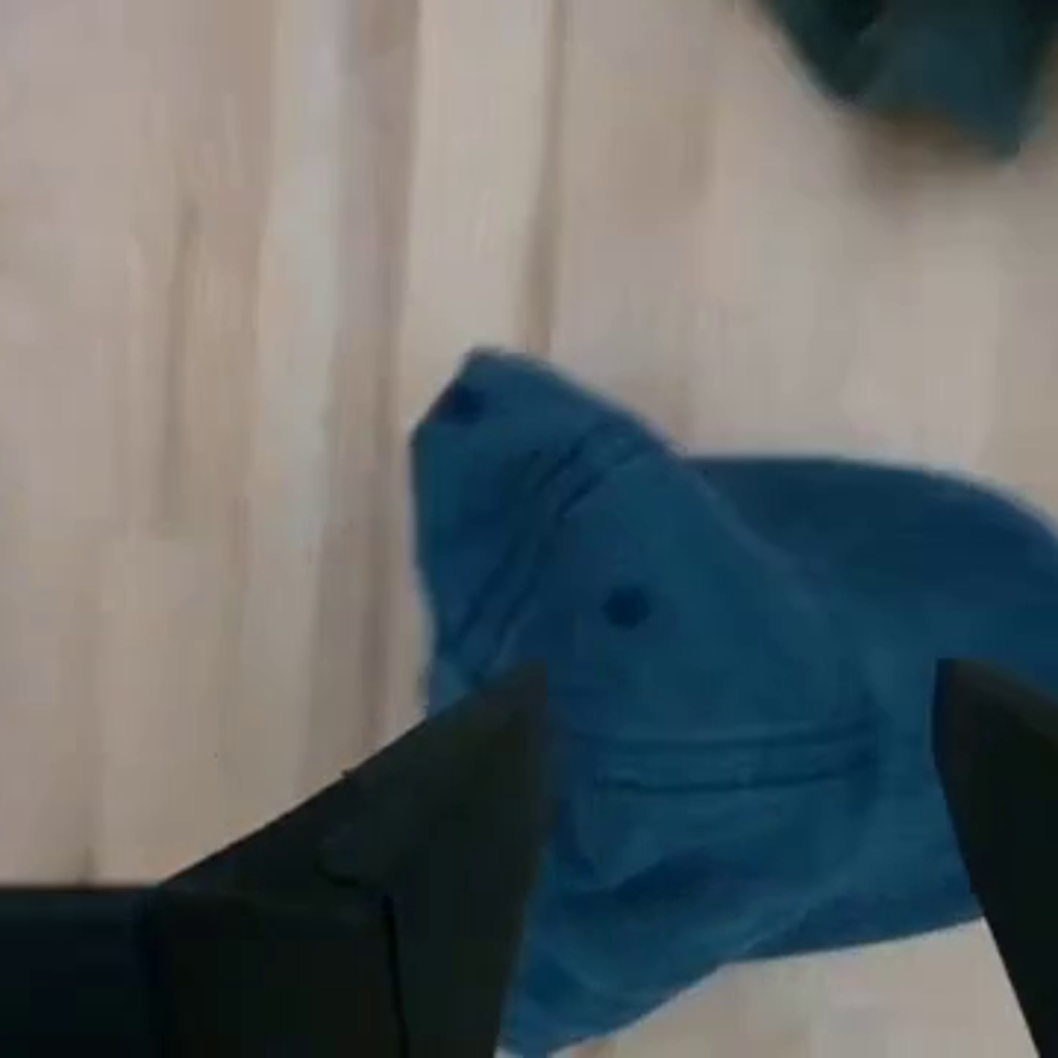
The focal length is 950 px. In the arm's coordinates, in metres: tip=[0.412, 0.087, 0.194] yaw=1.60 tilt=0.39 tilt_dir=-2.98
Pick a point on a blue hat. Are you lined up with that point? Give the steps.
Blue hat: pixel (742, 598)
Where the gripper would land: (719, 625)
Gap right in the image ≈ 0.005 m
Gap up in the image ≈ 0.007 m
Image right, in the arm's axes = (cos(yaw), sin(yaw)) = (cos(1.60), sin(1.60)) = (-0.029, 1.000)
Image up, in the arm's axes = (-sin(yaw), cos(yaw)) = (-1.000, -0.029)
Move = gap right × image right + gap up × image up = 0.005 × (-0.029, 1.000) + 0.007 × (-1.000, -0.029) = (-0.007, 0.005) m
New position = tip + move = (0.412, 0.087) + (-0.007, 0.005) = (0.405, 0.092) m
Distance to move = √((-0.007)² + 0.005²) = 0.009 m
Lined up (within 0.02 m)? 0.009 < 0.02, so yes
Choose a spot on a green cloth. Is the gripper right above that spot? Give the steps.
Green cloth: pixel (912, 57)
Where the gripper would land: (719, 625)
Gap right in the image ≈ 0.053 m
Gap up in the image ≈ 0.155 m
Image right, in the arm's axes = (cos(yaw), sin(yaw)) = (cos(1.60), sin(1.60)) = (-0.029, 1.000)
Image up, in the arm's axes = (-sin(yaw), cos(yaw)) = (-1.000, -0.029)
Move = gap right × image right + gap up × image up = 0.053 × (-0.029, 1.000) + 0.155 × (-1.000, -0.029) = (-0.157, 0.049) m
New position = tip + move = (0.412, 0.087) + (-0.157, 0.049) = (0.255, 0.136) m
Distance to move = √((-0.157)² + 0.049²) = 0.164 m
Lined up (within 0.02 m)? 0.164 ≥ 0.02, so no
